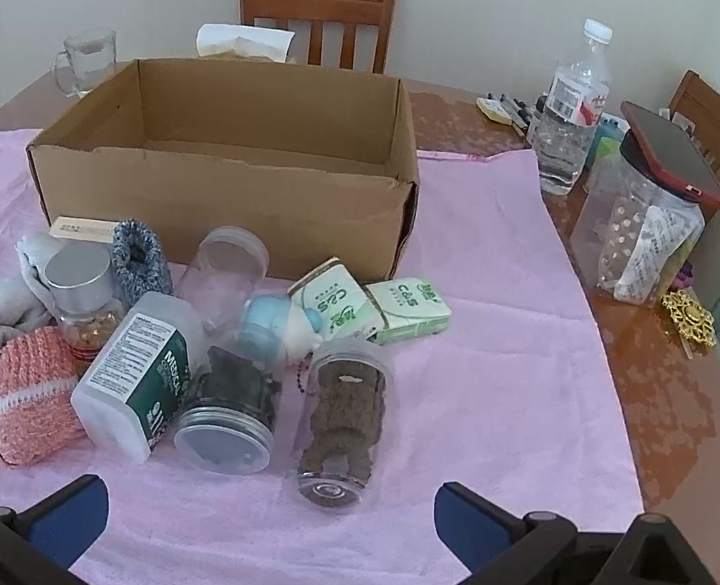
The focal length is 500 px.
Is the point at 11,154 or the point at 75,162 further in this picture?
the point at 11,154

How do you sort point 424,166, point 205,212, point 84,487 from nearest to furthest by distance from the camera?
point 84,487
point 205,212
point 424,166

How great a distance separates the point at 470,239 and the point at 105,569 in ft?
1.333

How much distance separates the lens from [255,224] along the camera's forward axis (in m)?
0.355

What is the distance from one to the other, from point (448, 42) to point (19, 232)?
117.5 cm

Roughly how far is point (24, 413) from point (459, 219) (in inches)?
16.36

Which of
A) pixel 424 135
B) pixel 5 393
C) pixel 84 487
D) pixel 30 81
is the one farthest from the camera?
pixel 30 81

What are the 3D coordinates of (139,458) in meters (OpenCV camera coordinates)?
(-0.124, 0.093, 0.255)

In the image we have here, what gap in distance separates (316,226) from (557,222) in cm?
31.9

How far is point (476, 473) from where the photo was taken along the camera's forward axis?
297 mm

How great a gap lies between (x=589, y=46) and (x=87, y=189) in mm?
515

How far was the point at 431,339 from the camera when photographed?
0.373 metres

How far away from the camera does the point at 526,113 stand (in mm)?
751

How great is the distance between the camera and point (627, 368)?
393mm

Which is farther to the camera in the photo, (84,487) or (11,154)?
(11,154)

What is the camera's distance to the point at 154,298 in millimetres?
278

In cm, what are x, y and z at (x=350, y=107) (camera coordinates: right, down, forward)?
(-0.4, -19.4, 50.7)

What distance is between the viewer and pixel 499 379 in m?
0.357

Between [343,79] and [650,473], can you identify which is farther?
[343,79]

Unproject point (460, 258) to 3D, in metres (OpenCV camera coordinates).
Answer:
(0.091, -0.032, 0.453)

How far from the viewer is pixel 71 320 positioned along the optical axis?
0.253 metres

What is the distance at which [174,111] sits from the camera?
1.686ft

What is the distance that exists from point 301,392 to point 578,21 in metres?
1.340
